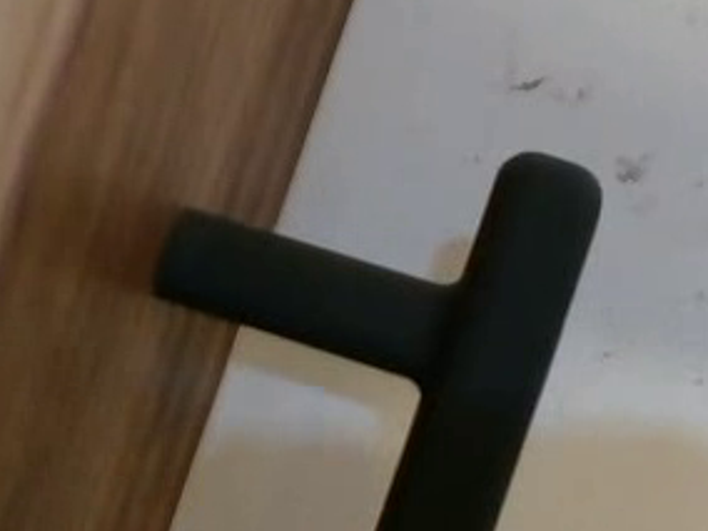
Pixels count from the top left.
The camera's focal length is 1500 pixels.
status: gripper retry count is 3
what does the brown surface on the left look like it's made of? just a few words wood, or a wood-look finish
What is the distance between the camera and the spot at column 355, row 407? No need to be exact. 11 inches
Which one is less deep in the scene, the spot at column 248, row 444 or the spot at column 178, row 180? the spot at column 178, row 180
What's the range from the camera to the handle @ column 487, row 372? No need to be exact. 8 inches
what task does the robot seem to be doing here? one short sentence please it seems to be reaching for a handle, maybe to pull something open.
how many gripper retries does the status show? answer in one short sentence the status shows 3 gripper retries.
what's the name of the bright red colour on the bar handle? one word black
